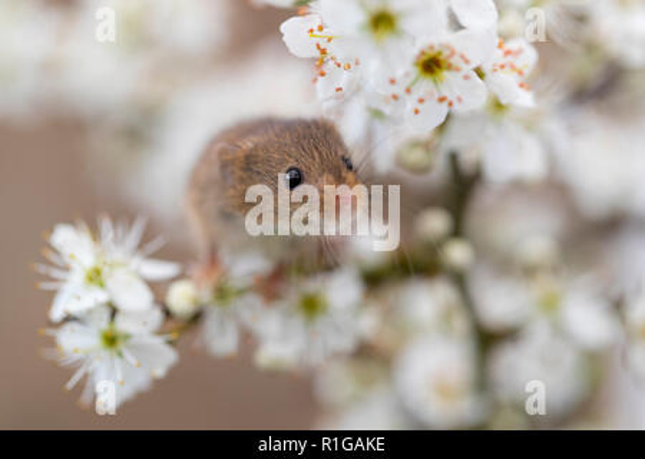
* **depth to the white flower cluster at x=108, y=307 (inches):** 6.4
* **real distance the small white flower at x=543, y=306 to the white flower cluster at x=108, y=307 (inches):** 2.9
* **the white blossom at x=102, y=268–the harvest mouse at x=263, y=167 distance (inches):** 1.1
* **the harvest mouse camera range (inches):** 6.3
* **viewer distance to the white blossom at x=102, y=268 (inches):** 6.6
